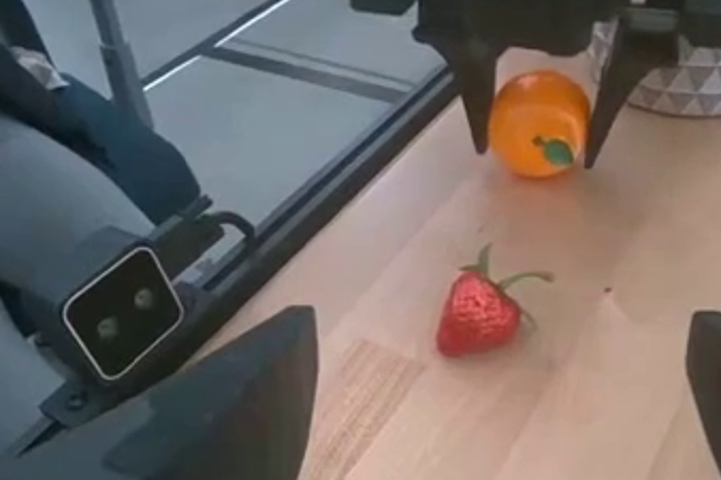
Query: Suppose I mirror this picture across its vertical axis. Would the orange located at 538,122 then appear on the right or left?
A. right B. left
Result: B. left
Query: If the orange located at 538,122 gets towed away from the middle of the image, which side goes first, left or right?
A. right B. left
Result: A. right
